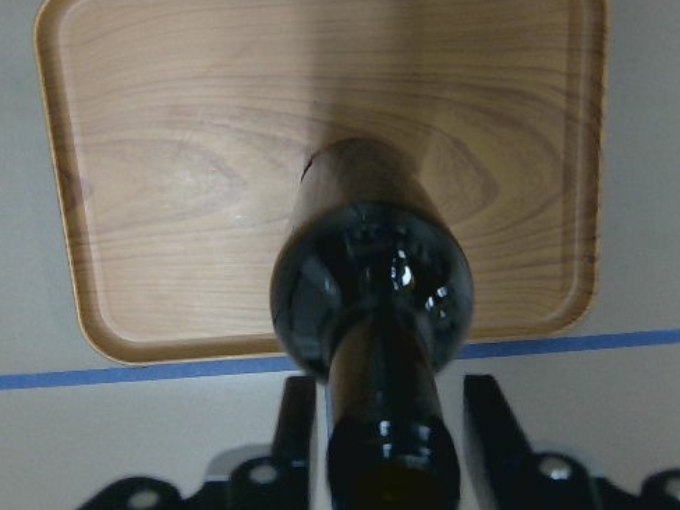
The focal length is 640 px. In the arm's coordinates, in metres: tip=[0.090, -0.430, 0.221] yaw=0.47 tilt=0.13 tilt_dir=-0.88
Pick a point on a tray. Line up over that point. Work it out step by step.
Tray: at (194, 87)
Spot straight below the gripper: (389, 414)
Gap right in the image ≈ -0.086 m
Gap up in the image ≈ 0.063 m
Image right, in the arm's axes = (cos(yaw), sin(yaw)) = (cos(0.47), sin(0.47)) = (0.892, 0.453)
Image up, in the arm's axes = (-sin(yaw), cos(yaw)) = (-0.453, 0.892)
Move = gap right × image right + gap up × image up = -0.086 × (0.892, 0.453) + 0.063 × (-0.453, 0.892) = (-0.105, 0.017) m
Goal = tip + move = (0.090, -0.430) + (-0.105, 0.017) = (-0.015, -0.413) m
Length of the move = √((-0.105)² + 0.017²) = 0.106 m
Already lined up (within 0.02 m)? 0.106 ≥ 0.02, so no
